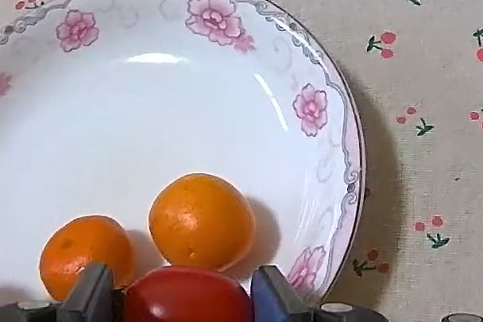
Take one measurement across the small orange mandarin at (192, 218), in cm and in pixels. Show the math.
Actual size ≈ 3.5 cm
Endpoints: (149, 213), (255, 227)
Apparent size = √((255 − 149)² + (227 − 213)²) = 107 px
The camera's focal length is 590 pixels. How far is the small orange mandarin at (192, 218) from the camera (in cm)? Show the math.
Distance = focal length × actual size ÷ apparent size = 590 × 3.5 ÷ 107 = 19.3 cm
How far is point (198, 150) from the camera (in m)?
0.230
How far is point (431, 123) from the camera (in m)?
0.215
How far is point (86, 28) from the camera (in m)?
0.261
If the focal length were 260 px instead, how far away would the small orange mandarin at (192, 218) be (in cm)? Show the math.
Distance = focal length × actual size ÷ apparent size = 260 × 3.5 ÷ 107 = 8.5 cm
